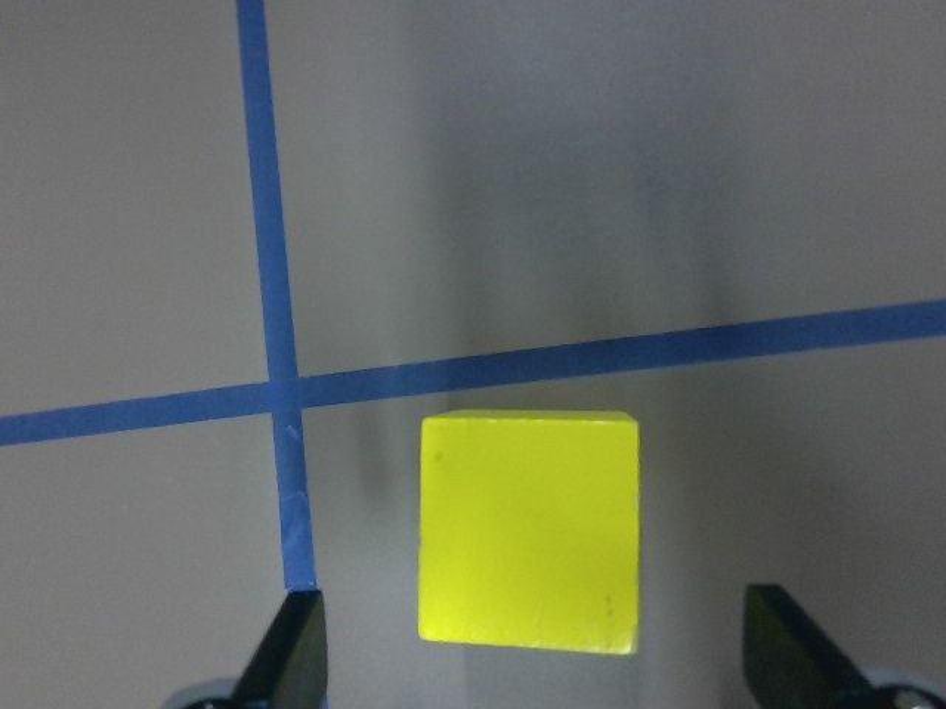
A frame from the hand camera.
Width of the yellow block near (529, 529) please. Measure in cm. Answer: 5.3 cm
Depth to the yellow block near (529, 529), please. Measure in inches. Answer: 6.6 in
